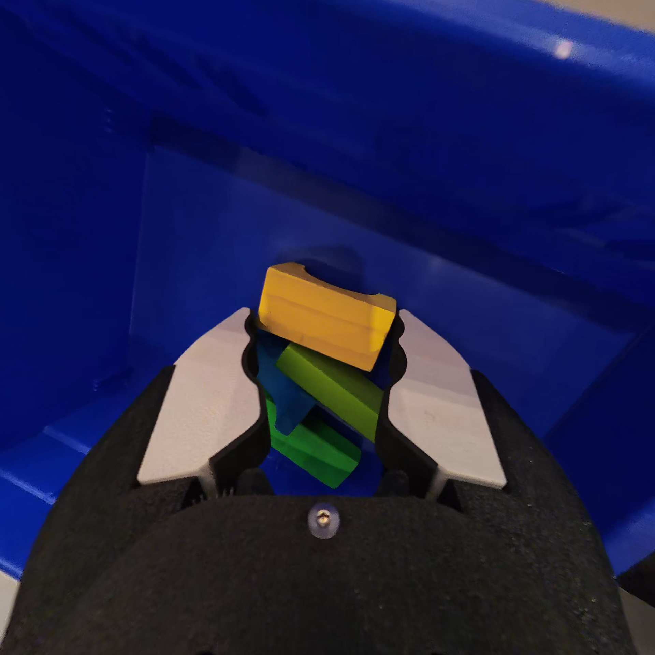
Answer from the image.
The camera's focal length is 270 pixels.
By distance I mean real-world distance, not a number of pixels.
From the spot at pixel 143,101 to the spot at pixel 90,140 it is 1.2 inches.
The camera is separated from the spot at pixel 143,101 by 5.3 inches.
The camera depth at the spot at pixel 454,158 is 2.5 inches.
